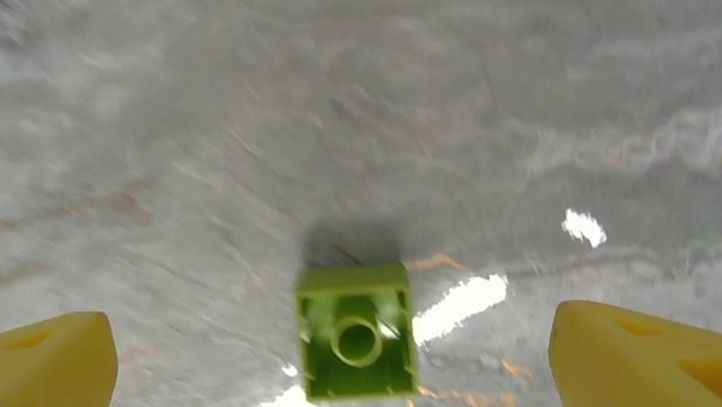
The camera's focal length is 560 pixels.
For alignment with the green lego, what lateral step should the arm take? 0.3 inches to the right
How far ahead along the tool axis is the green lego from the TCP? 1.9 inches
